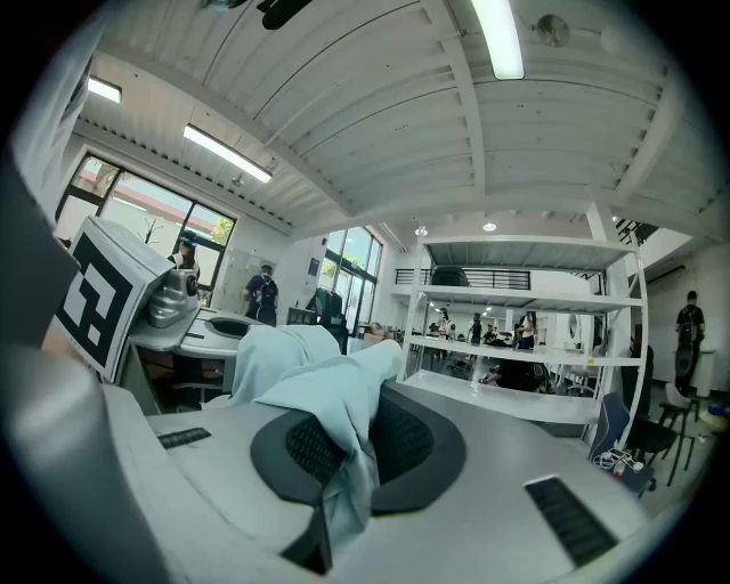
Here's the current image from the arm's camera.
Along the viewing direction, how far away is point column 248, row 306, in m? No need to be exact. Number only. 2.29
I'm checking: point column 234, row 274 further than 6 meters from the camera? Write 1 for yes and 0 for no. 0
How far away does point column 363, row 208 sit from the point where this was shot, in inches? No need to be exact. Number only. 103
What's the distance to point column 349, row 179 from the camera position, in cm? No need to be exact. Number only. 213
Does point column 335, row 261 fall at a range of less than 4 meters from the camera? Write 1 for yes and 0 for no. 0
